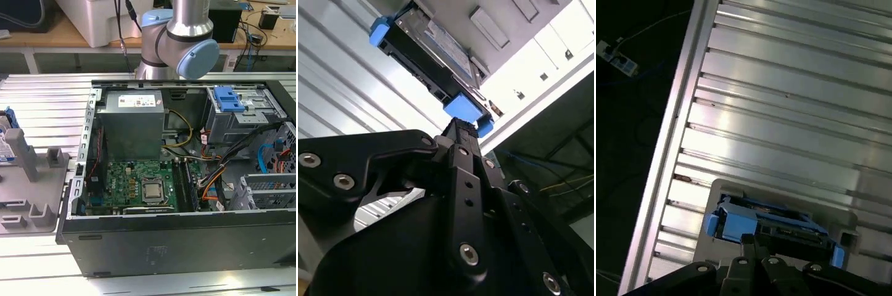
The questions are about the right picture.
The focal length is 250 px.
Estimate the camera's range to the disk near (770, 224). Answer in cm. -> approximately 21.2 cm
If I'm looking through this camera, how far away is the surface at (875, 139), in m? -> approximately 0.366 m
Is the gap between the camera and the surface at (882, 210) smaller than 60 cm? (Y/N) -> Y
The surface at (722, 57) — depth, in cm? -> approximately 37.5 cm
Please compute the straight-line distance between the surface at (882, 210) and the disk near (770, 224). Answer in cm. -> approximately 23.4 cm
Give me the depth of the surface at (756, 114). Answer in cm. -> approximately 37.3 cm
